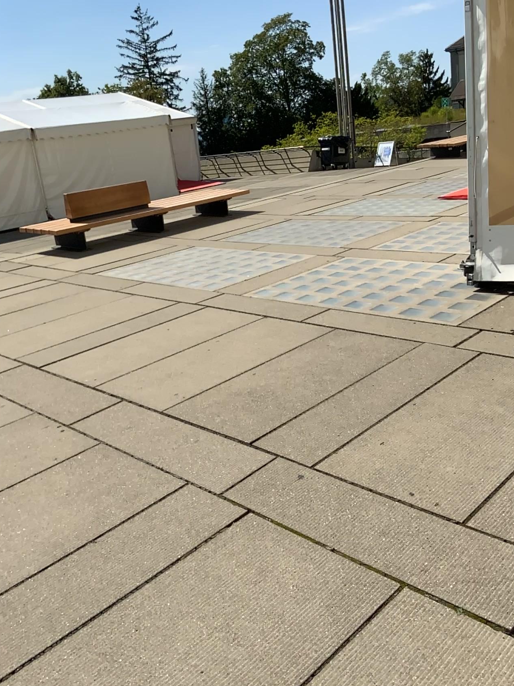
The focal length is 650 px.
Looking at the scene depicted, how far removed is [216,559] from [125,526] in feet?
1.58

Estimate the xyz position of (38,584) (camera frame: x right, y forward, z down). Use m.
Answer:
(-0.81, 2.43, 0.90)

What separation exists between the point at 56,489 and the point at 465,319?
10.1 ft

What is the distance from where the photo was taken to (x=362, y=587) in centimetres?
223

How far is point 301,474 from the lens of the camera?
2.95m

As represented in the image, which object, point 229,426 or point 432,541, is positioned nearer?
point 432,541

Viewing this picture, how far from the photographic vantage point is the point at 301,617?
6.97 feet

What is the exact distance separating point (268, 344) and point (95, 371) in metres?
1.25

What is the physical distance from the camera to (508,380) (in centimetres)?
363

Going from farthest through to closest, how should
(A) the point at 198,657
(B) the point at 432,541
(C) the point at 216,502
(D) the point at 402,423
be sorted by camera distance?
1. (D) the point at 402,423
2. (C) the point at 216,502
3. (B) the point at 432,541
4. (A) the point at 198,657

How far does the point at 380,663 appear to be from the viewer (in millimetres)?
1917

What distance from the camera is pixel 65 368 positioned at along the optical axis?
475 cm

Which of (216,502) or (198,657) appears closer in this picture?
(198,657)

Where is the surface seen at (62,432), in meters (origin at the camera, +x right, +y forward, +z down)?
(-1.11, 3.71, 0.51)

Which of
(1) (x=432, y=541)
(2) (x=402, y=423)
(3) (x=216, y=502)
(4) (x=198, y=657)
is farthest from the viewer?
(2) (x=402, y=423)

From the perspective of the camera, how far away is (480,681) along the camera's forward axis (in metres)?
1.83

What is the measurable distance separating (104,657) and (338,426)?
1.68 metres

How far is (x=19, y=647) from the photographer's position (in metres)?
2.13

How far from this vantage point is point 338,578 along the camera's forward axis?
229cm

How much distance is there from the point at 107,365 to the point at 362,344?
1830mm

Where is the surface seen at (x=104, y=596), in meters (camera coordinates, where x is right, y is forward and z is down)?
(-0.54, 2.33, 0.90)

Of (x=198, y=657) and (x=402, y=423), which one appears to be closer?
(x=198, y=657)

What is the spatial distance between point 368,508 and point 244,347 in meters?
2.23
